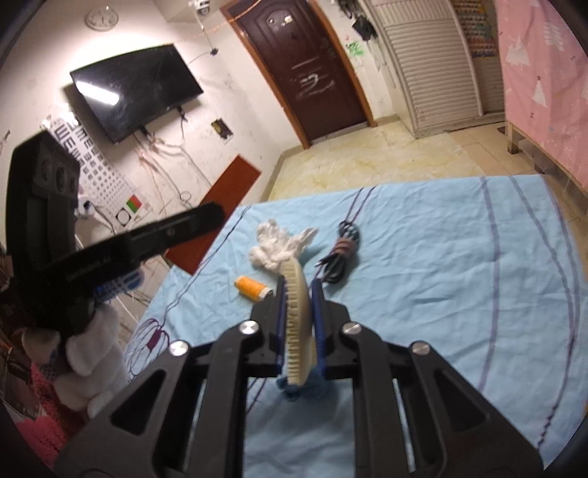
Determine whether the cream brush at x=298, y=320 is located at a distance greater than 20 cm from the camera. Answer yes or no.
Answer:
No.
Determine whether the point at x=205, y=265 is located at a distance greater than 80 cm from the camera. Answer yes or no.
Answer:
No.
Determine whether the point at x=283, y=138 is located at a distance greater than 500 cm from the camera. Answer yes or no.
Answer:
No.
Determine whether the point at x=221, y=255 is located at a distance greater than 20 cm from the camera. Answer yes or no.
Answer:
Yes.
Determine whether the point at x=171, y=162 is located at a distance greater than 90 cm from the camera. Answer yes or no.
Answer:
Yes.
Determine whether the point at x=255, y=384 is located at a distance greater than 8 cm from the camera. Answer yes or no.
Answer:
Yes.
